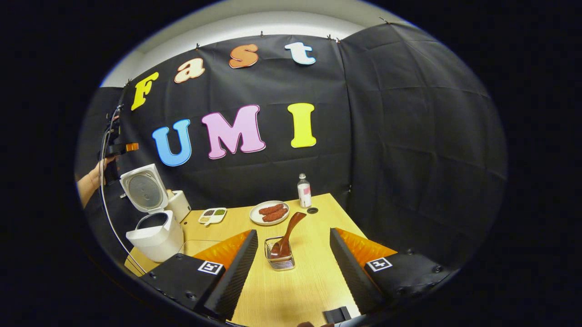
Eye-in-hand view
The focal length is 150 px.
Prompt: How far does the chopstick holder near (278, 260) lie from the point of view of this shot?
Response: Estimated at 31.8 cm.

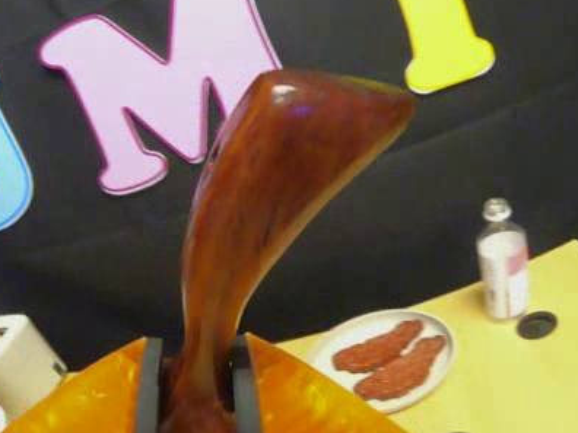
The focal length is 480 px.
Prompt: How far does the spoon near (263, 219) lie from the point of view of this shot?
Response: Estimated at 10.3 cm.

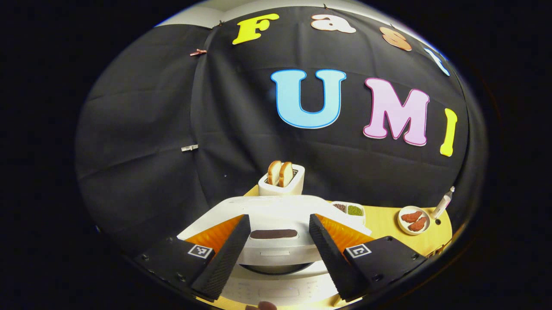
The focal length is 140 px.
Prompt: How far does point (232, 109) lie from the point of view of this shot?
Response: Estimated at 66.0 cm.

